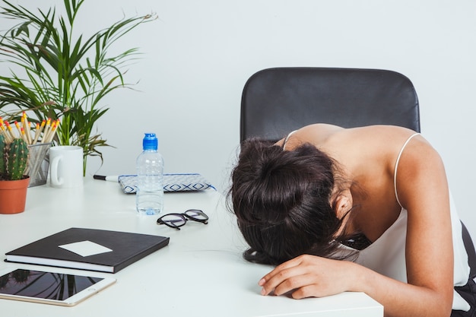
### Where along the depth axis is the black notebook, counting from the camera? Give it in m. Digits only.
1.52

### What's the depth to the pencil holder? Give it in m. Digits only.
2.02

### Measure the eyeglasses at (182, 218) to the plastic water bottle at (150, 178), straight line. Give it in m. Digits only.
0.26

